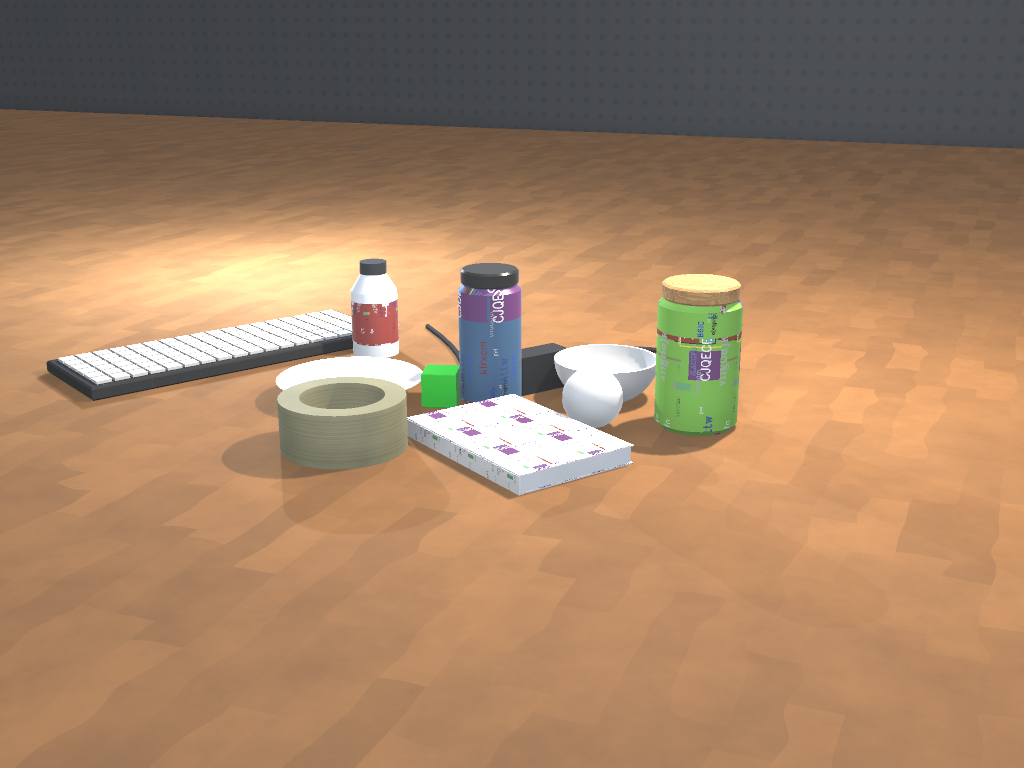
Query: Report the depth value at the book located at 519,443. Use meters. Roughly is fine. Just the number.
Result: 1.05
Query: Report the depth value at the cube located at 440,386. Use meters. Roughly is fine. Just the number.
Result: 1.18
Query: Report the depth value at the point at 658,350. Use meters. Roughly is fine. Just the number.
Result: 1.11
